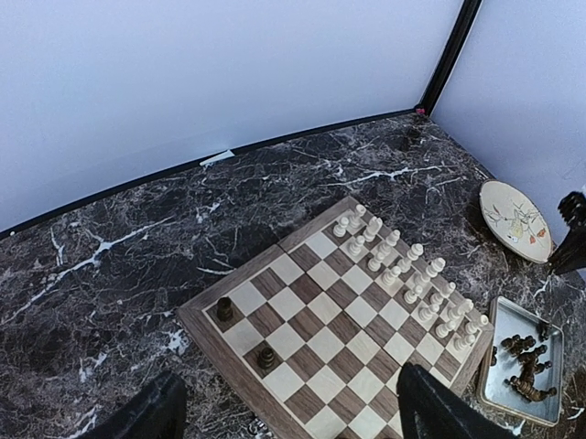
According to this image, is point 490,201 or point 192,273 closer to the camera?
point 192,273

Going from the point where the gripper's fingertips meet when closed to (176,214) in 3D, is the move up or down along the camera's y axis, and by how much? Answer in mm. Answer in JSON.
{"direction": "up", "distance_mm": 63}

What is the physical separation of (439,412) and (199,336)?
0.899 ft

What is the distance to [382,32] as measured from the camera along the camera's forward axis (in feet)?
1.652

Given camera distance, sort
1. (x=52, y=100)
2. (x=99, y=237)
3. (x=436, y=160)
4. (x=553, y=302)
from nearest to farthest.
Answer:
(x=52, y=100) < (x=99, y=237) < (x=553, y=302) < (x=436, y=160)

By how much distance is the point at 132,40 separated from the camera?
0.303 metres

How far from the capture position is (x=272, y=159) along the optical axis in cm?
51.2

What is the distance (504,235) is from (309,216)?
0.365 m

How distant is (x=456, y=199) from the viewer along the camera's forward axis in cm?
52.8

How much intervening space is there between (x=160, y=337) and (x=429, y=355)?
303 mm

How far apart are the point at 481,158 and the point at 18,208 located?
976 mm

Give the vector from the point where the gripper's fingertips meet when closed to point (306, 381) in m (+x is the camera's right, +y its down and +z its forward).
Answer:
(0.018, 0.105, 0.190)

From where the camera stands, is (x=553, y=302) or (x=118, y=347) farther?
(x=553, y=302)

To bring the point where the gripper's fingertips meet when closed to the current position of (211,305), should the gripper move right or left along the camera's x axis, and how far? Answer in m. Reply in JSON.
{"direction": "left", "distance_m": 0.080}

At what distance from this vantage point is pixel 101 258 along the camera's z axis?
1.156 ft

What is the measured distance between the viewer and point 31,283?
12.17 inches

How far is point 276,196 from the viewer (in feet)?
1.517

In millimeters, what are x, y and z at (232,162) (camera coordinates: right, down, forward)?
(-85, -93, 493)

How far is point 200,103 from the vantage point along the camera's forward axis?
0.432 meters

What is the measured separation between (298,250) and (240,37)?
29.8 cm

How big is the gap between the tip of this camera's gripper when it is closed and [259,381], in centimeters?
21.2

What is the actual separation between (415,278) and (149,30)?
451 millimetres

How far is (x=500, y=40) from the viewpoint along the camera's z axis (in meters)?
0.525

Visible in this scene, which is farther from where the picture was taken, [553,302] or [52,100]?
[553,302]

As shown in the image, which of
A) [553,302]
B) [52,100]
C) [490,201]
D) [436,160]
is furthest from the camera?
[436,160]

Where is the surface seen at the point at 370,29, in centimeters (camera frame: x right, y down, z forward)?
(15.4, -34.6, 48.4)

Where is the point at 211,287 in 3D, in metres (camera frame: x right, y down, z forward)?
(-0.080, 0.073, 0.331)
